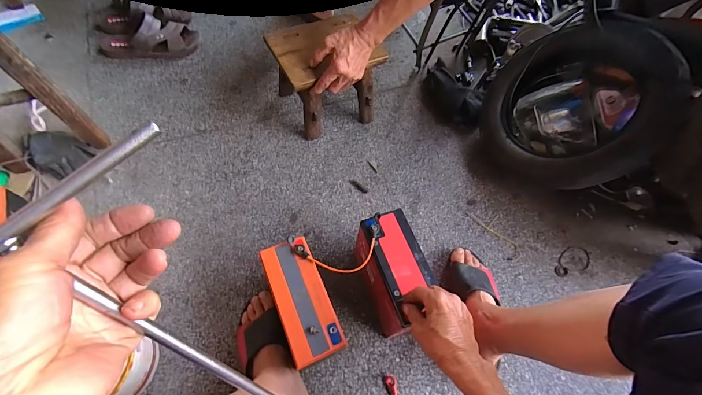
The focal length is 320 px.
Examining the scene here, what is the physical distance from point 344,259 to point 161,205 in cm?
42.9

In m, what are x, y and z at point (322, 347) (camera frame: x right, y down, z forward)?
(-0.040, 0.208, 0.451)

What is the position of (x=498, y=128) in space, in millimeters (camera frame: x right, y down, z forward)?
(369, -173, 806)

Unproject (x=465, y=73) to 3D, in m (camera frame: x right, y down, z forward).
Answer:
(0.361, -0.393, 1.016)

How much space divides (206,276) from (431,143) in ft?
2.063

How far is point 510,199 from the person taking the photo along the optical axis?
79.1 cm

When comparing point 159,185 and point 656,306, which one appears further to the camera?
point 159,185

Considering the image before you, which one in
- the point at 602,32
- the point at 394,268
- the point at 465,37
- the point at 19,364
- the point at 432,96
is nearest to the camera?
the point at 19,364

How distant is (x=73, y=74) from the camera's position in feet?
3.050

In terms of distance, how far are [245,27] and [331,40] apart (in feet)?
1.999

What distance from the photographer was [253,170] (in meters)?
0.785

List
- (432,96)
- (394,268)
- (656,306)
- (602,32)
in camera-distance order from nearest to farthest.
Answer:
(656,306)
(394,268)
(602,32)
(432,96)

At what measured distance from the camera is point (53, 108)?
0.662m

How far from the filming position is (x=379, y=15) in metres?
0.604

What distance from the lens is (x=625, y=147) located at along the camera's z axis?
2.091ft

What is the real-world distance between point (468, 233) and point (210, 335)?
0.572m

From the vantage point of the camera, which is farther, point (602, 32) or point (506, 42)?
point (506, 42)

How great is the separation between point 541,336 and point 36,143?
107.0cm

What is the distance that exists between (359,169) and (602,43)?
2.017 feet

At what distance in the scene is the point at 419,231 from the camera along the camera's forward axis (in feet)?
2.403

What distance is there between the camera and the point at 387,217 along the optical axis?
0.554m

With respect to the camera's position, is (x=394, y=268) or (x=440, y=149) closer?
(x=394, y=268)

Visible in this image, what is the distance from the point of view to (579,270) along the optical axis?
71.7cm
